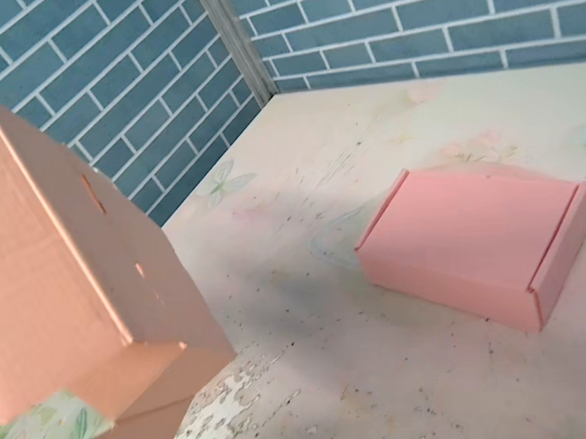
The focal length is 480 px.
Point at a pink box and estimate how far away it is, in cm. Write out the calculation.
Position in the image: (474, 234)
Endpoints: (383, 203), (573, 261)
Span in the image = sqrt((573 - 383)^2 + (261 - 203)^2) = 199 px
Physical span: about 15.6 cm
Distance from the camera = focal length * physical span / span in the image = 480 * 15.6 / 199 = 37.6 cm
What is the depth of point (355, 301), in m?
0.45
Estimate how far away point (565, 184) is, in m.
0.36
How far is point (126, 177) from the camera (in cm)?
79.2
